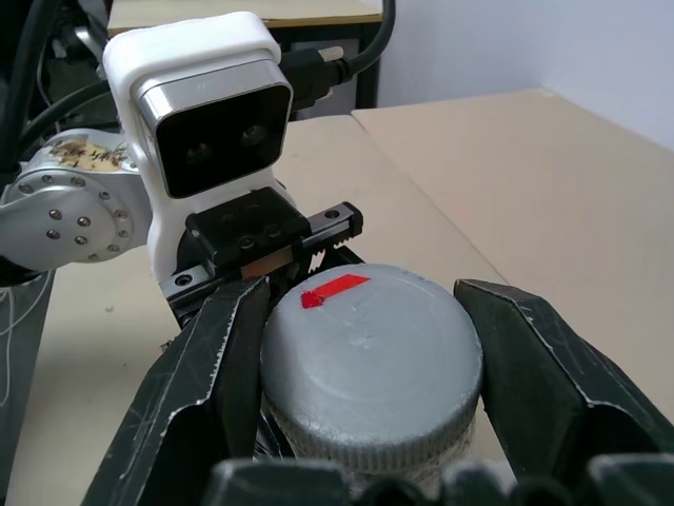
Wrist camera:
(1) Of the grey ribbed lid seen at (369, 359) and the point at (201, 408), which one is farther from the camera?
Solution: The grey ribbed lid seen at (369, 359).
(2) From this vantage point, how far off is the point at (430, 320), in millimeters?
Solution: 91 millimeters.
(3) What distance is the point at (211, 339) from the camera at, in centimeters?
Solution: 6.7 centimeters.
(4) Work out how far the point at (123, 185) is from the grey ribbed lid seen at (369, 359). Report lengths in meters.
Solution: 0.167 meters.
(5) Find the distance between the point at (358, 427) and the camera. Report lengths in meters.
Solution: 0.074 meters.
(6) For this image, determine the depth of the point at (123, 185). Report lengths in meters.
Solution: 0.199 meters.
